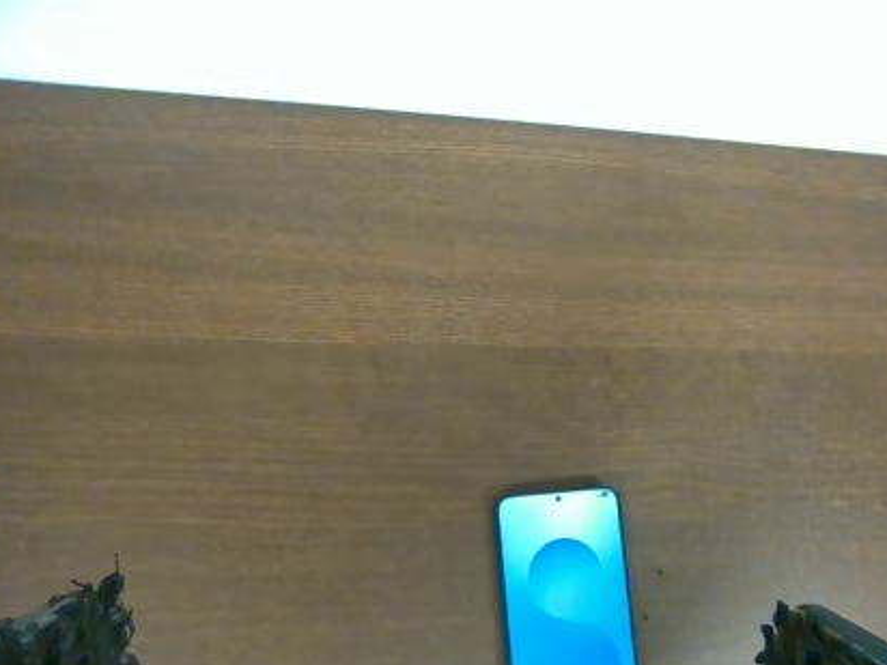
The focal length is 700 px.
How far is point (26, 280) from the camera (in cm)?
38.0
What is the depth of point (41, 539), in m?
0.361
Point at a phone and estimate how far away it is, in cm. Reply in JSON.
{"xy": [567, 582], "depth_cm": 40.0}
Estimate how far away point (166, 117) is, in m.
0.409
